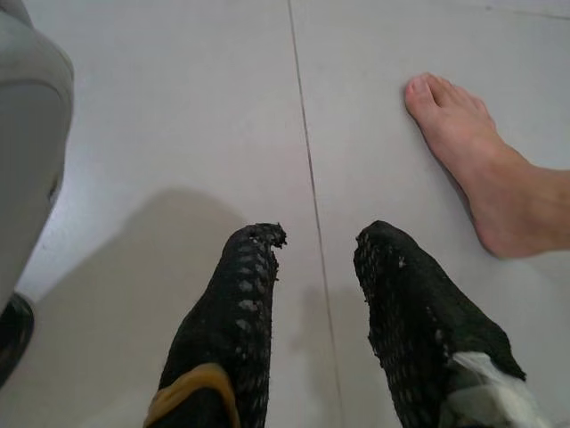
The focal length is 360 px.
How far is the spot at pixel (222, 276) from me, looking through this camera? 7.0 centimeters
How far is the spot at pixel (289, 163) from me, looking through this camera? 40.1 centimeters
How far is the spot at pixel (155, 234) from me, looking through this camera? 35.3 centimeters
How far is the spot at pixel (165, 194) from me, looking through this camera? 35.9 centimeters
